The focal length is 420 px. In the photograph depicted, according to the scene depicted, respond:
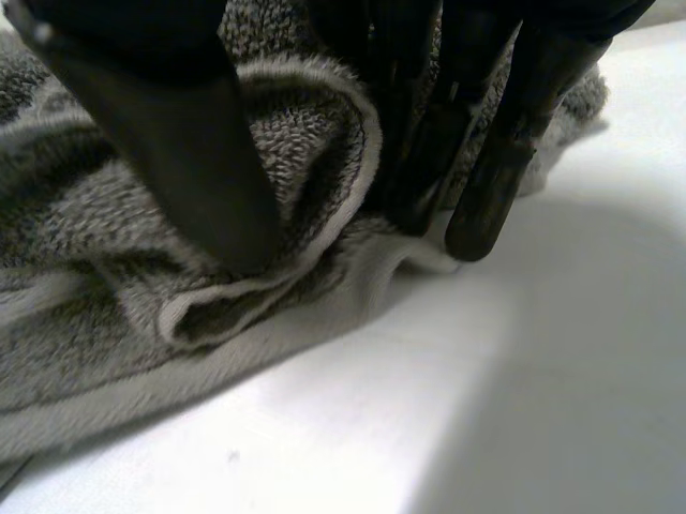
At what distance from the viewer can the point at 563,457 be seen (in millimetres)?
194

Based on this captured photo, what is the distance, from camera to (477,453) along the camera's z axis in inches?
8.12

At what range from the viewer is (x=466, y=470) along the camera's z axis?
7.97 inches

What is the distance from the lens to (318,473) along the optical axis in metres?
0.222

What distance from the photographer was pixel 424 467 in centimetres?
20.9
